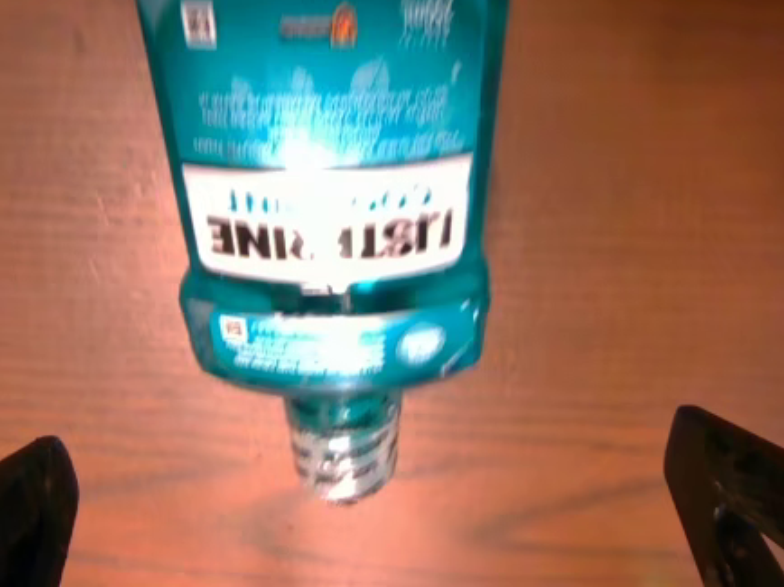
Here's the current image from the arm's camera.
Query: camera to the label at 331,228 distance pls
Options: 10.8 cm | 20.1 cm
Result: 10.8 cm
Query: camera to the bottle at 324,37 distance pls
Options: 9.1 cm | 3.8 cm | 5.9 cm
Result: 9.1 cm
